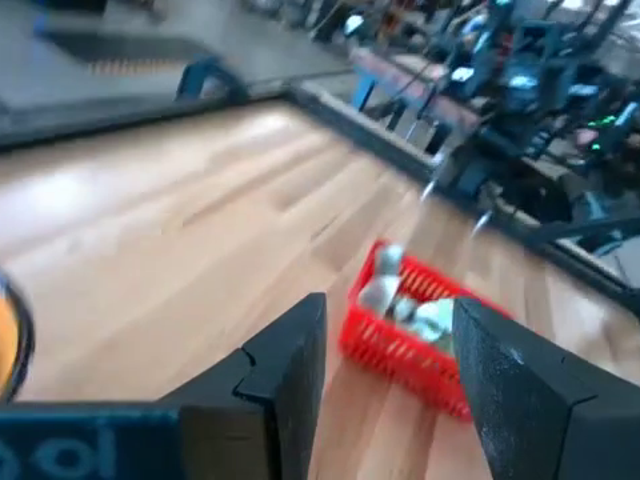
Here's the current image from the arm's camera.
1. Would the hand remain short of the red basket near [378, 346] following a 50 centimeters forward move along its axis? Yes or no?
No
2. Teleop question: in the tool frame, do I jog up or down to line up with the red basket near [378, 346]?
Down
